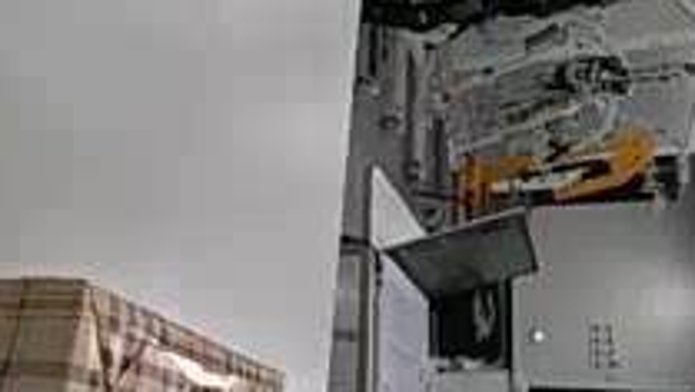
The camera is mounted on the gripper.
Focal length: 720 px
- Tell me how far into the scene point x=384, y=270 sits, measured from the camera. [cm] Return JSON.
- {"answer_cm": 117.9}
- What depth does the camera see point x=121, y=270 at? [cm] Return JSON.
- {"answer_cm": 30.2}
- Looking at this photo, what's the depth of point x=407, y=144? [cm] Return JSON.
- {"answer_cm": 420.8}
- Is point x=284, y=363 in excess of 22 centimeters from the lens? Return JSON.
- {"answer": true}
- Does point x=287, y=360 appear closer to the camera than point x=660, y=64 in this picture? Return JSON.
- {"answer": true}
